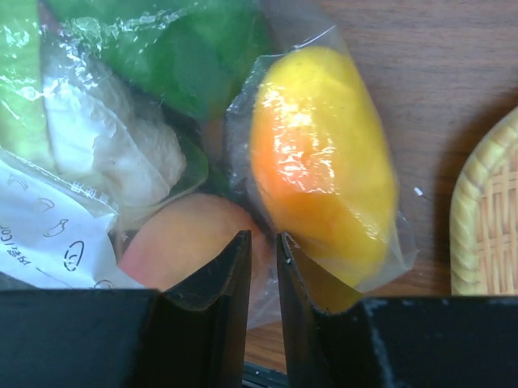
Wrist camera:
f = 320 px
If the green pepper at pixel (189, 52) tows the yellow pepper at pixel (324, 175) behind it, which way is the pair heading in the image, left or right?
A. left
B. right

A. left

If a robot misplaced the green pepper at pixel (189, 52) onto the yellow pepper at pixel (324, 175)'s location, which direction in the image fixes it, left or right?
A. right
B. left

B. left

